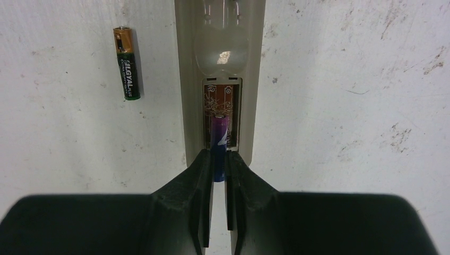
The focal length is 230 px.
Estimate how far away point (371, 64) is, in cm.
16.7
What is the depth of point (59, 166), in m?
0.17
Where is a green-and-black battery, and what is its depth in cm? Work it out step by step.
Position in the image: (122, 32)
Edges: (122, 26), (131, 99)
Size in the image = sqrt((131 - 122)**2 + (99 - 26)**2) = 74 px
Physical size ~ 4.3 cm
Depth = focal length * physical size / size in the image = 230 * 4.3 / 74 = 13.4 cm
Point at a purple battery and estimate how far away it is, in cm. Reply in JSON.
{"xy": [219, 119], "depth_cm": 13.3}
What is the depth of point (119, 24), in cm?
13.2
